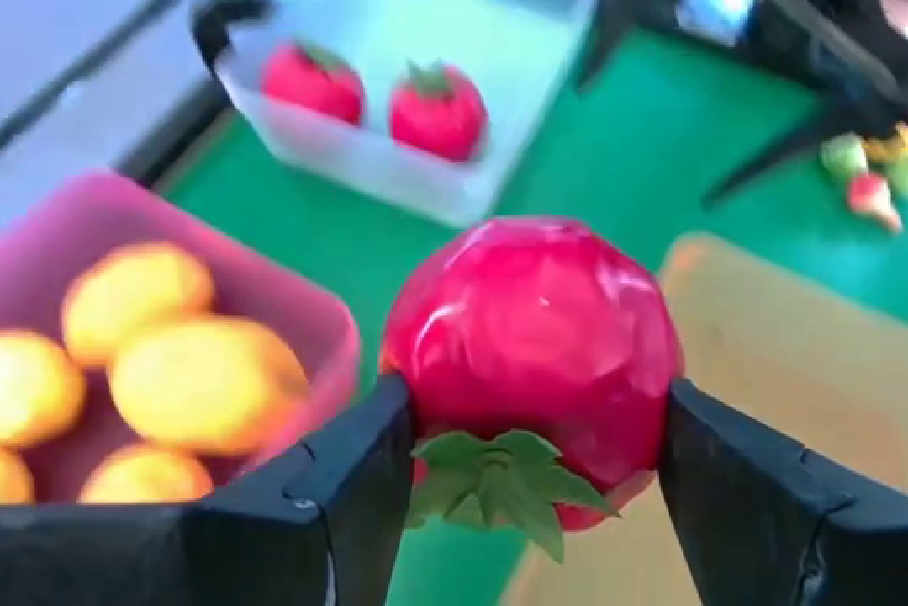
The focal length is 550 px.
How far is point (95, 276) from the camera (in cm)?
28.2
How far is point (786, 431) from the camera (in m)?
0.31
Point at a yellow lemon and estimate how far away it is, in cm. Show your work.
Pixel: (15, 379)
Edge pixels: (15, 330), (15, 446)
Span in pixels = 446 − 330 = 116 px
True span ≈ 5.6 cm
Depth = focal length × true span / span in pixels = 550 × 5.6 / 116 = 26.6 cm
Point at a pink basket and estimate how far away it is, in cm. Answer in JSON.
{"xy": [105, 212], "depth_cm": 31.1}
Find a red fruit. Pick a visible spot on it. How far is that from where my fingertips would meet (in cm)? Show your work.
Where the fingertips would meet: pixel (539, 402), depth ≈ 11.0 cm
Red fruit: pixel (438, 103), depth ≈ 34.6 cm
Ahead = object depth − fingertip depth = 34.6 − 11.0 = 23.6 cm
Right of the fingertips ≈ -4.3 cm
Down from the fingertips ≈ -14.9 cm
Straight-line distance = √(ahead² + right² + down²) = √(23.6² + (-4.3)² + (-14.9)²) = 28.2 cm
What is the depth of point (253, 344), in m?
0.26
